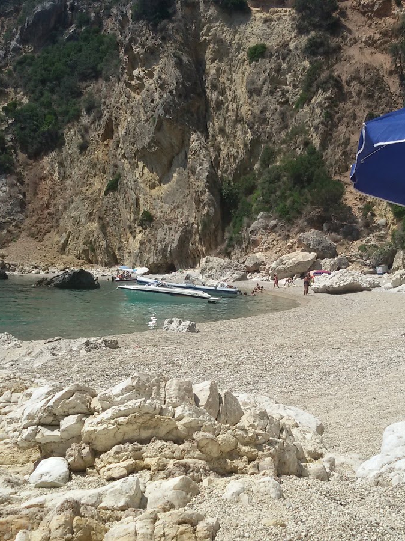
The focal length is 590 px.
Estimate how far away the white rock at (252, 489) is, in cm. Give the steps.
Opposite edges: (222, 496), (281, 488)
True size: about 30.8 cm
Apparent size = sqrt((281 - 222)^2 + (496 - 488)^2) = 60 px
Distance from the camera = focal length * true size / apparent size = 590 * 30.8 / 60 = 302.9 cm
